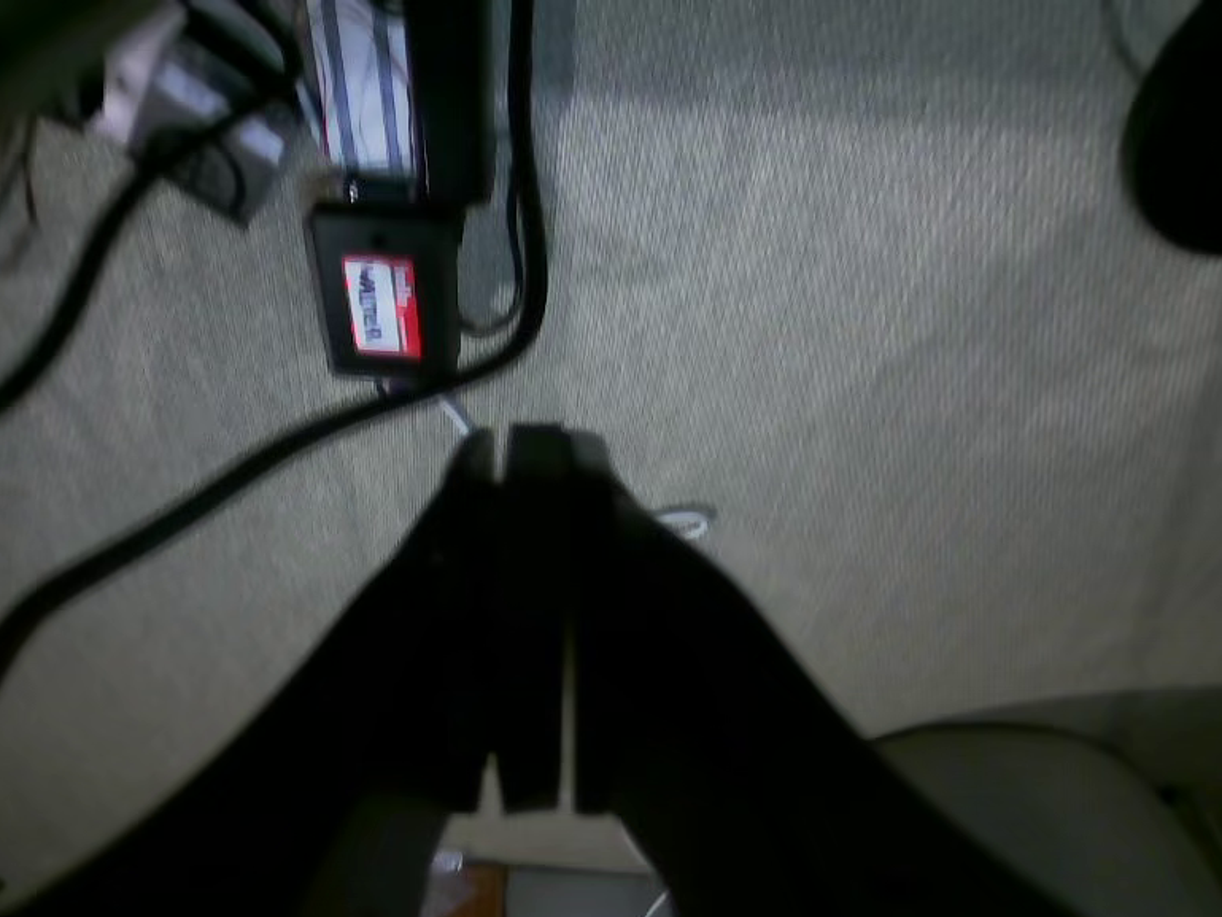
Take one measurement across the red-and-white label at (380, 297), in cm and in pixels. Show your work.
Real span ≈ 6.7 cm
Edge pixels: (376, 257), (388, 355)
Span in pixels = √((388 − 376)² + (355 − 257)²) = 99 px
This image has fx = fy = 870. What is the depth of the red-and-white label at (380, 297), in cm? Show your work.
Distance = focal length × real span ÷ span in pixels = 870 × 6.7 ÷ 99 = 58.9 cm
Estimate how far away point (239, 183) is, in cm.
58.9
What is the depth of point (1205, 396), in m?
0.692
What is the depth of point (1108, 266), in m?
0.616
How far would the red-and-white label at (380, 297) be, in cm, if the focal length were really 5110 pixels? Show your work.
Distance = focal length × real span ÷ span in pixels = 5110 × 6.7 ÷ 99 = 345.8 cm
